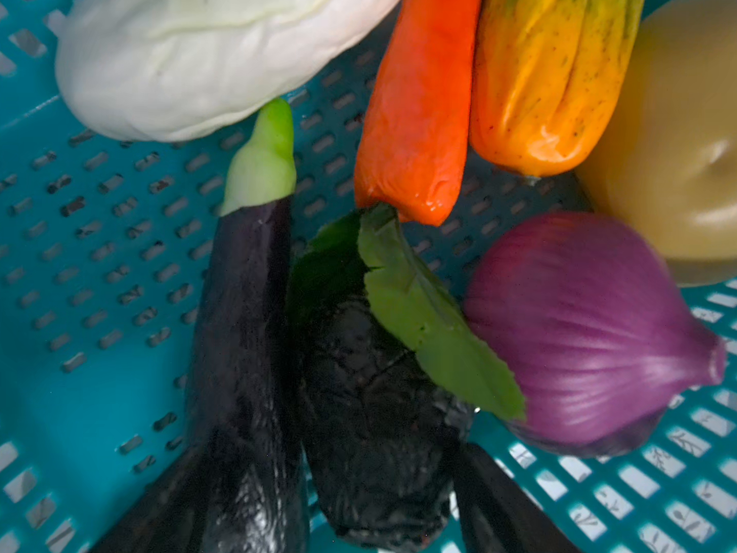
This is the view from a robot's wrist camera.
Input: Would shoving the eggplant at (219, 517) rightward bring it closer to the middle of the picture?
Output: yes
Input: Of right or left, which half of the picture contains the eggplant?
Output: left
Input: Moving the teal basket at (42, 231) the least distance sideways to touch a side border, which border, left or right, would it touch?
Output: left
